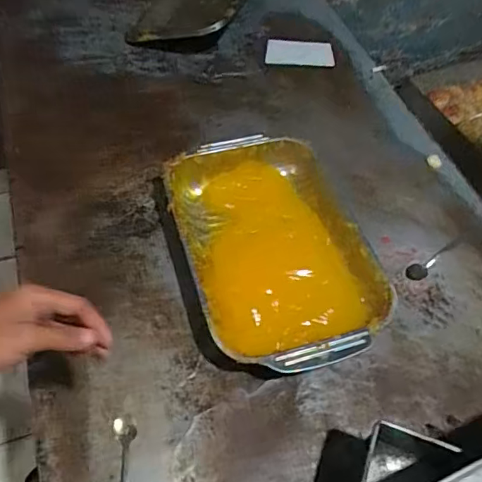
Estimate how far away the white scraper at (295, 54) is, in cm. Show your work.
Endpoints: (265, 51), (333, 55)
True size: about 15.5 cm
Size in pixels = sqrt((333 - 265)^2 + (55 - 51)^2) = 68 px
Focal length: about 500 px
Distance = focal length * true size / size in pixels = 500 * 15.5 / 68 = 114.0 cm
